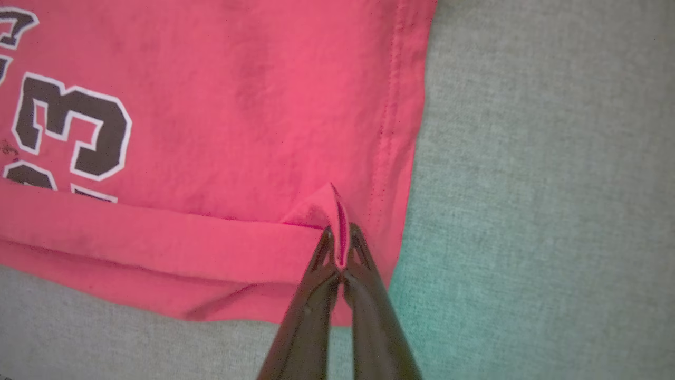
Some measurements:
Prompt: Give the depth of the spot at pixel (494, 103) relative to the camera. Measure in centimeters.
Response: around 11.4 cm

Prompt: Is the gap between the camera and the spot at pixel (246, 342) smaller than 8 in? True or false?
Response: true

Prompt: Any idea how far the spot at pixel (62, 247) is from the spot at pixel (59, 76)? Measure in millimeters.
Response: around 90 mm

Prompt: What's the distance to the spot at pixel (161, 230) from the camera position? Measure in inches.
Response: around 4.7 in

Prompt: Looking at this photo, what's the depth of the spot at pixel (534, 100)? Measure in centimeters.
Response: around 11.2 cm

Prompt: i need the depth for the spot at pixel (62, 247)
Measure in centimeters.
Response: around 12.3 cm

